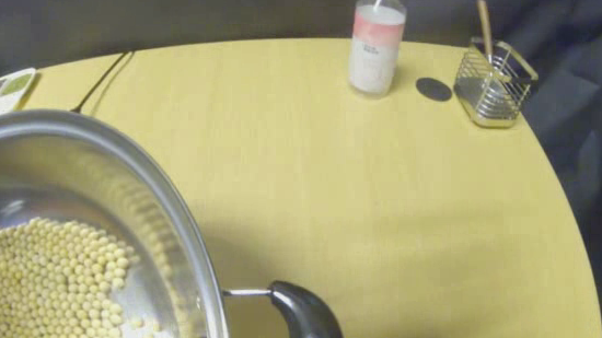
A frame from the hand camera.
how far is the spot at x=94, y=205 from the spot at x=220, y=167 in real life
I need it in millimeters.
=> Roughly 201 mm.
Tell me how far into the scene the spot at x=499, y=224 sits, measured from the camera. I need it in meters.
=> Its depth is about 0.342 m.
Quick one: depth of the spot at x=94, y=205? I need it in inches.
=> Somewhere near 7.4 in.
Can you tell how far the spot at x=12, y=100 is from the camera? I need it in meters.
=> 0.447 m.
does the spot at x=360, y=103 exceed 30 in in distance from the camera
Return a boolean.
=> false
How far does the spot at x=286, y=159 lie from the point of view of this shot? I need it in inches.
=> It's about 15.5 in away.
